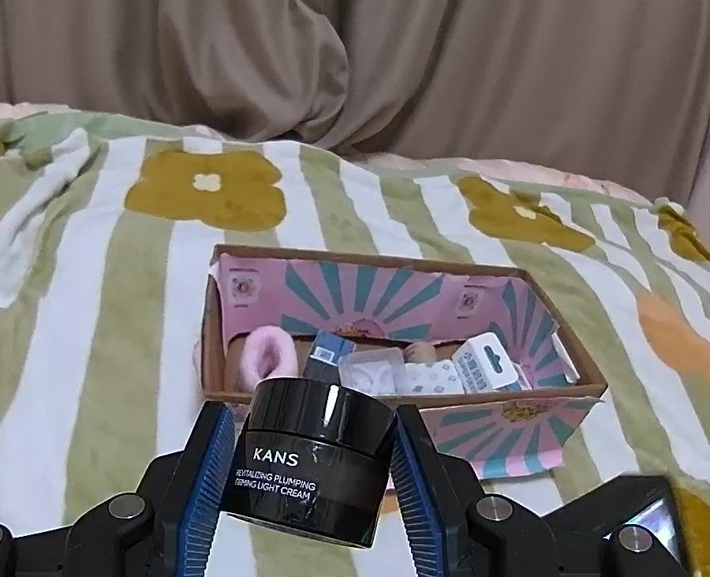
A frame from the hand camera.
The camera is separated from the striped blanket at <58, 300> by 451 mm.
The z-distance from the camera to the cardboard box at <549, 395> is 345 mm.
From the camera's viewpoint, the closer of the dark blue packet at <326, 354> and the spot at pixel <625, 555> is the spot at pixel <625, 555>.
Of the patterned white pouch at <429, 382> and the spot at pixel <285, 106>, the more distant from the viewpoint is the spot at pixel <285, 106>.
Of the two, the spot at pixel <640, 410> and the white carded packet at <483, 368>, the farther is the spot at pixel <640, 410>.
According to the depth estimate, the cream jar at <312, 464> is 102 mm from the camera.
